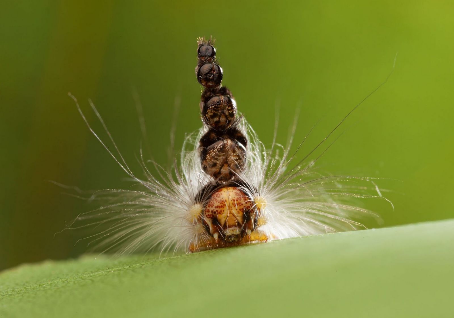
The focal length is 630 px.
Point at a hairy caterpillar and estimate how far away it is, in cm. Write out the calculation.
Location: (223, 187)
Edges: (92, 198), (371, 178)
Apparent span = sqrt((371 - 92)**2 + (198 - 178)**2) = 280 px
Physical span ~ 1.4 cm
Distance = focal length * physical span / apparent span = 630 * 1.4 / 280 = 3.1 cm
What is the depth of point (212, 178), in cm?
3.1
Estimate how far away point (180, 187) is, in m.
0.03
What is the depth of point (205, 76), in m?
0.03
